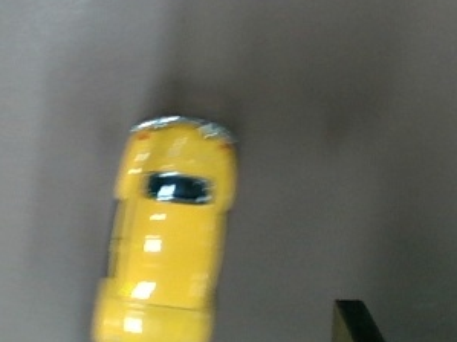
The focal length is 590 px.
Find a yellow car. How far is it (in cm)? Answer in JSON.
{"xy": [178, 176], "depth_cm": 21.2}
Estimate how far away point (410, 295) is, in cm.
27.2
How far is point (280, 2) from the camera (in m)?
0.247
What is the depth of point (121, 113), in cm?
25.1
